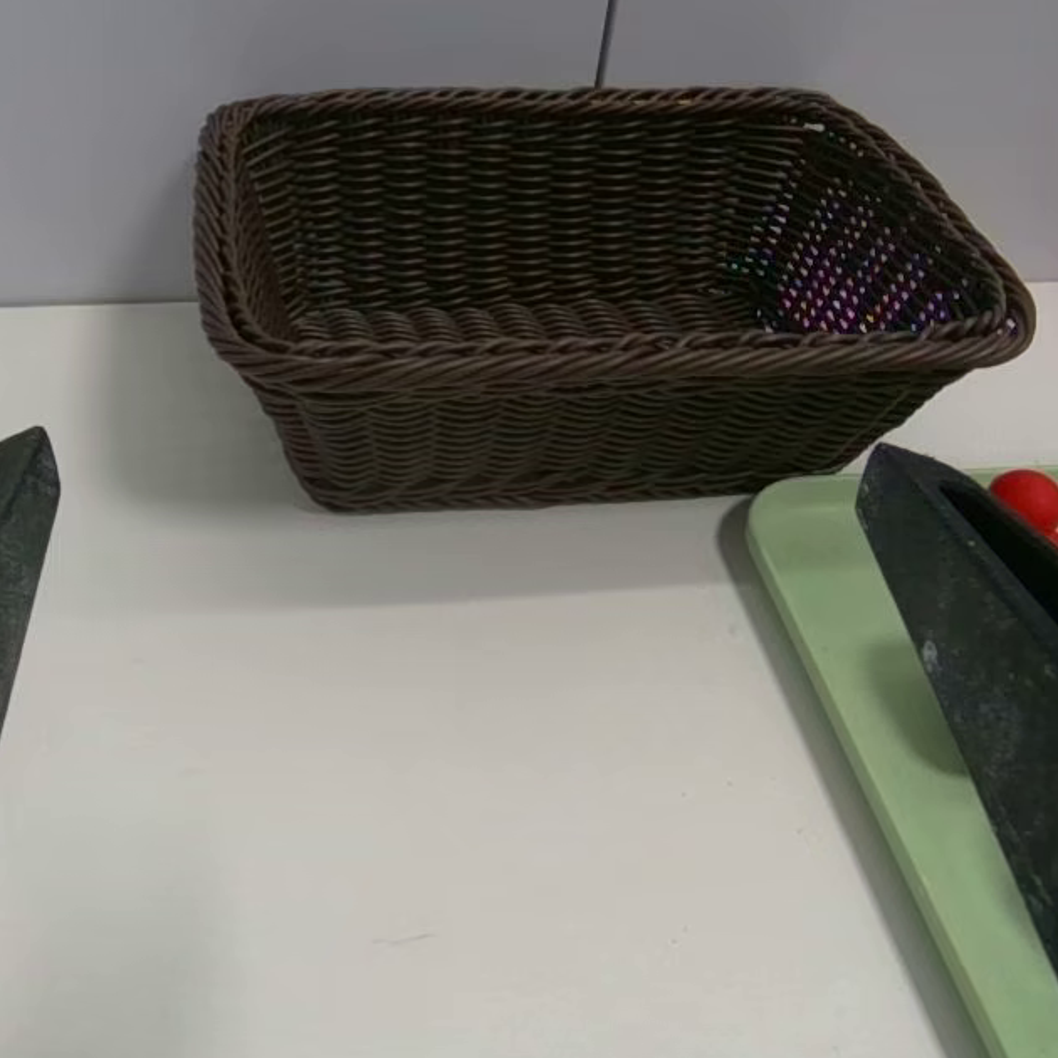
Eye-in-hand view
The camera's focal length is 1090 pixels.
the brown basket actual length (millimetres)	294
